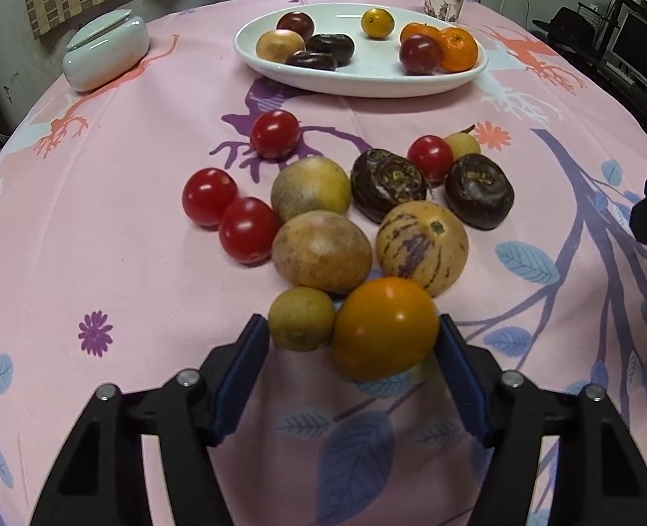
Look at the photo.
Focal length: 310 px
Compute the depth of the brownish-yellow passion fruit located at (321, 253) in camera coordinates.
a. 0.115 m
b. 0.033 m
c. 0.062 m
a
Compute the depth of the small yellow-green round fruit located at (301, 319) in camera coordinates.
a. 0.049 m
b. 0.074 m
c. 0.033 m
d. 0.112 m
d
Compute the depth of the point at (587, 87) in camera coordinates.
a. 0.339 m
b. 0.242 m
b
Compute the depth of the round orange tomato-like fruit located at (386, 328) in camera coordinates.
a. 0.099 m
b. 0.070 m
a
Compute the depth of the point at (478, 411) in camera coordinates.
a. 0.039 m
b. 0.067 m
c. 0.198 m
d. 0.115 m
b
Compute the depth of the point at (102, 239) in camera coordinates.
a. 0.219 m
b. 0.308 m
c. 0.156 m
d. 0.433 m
c
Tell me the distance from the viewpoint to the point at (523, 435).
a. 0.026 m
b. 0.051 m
b
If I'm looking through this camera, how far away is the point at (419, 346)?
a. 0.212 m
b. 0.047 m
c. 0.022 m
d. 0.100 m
d
